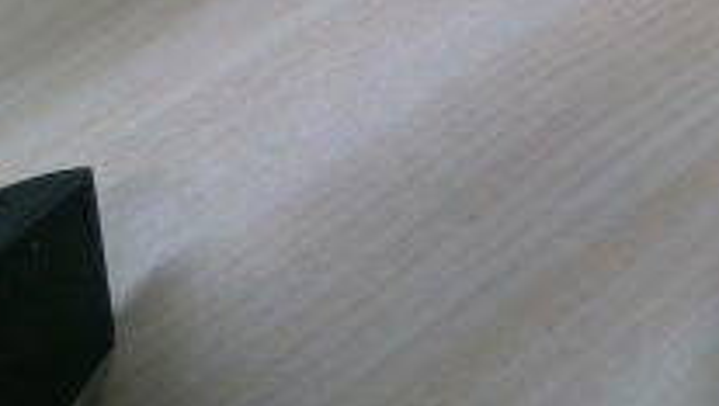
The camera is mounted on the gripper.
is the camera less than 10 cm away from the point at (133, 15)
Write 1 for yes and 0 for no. 0
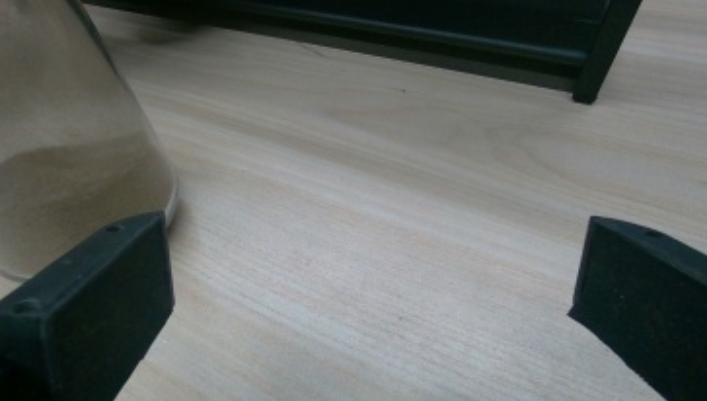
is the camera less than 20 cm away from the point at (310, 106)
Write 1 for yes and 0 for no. 0
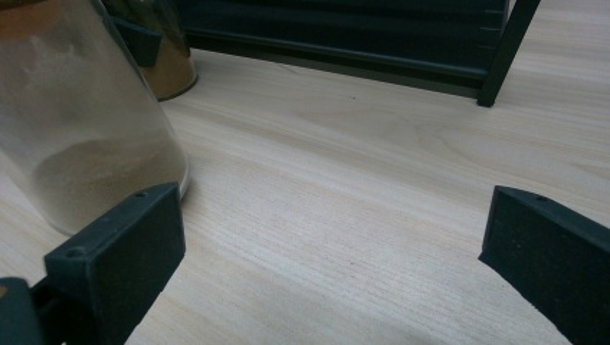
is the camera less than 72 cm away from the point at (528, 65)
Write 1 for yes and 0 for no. 1
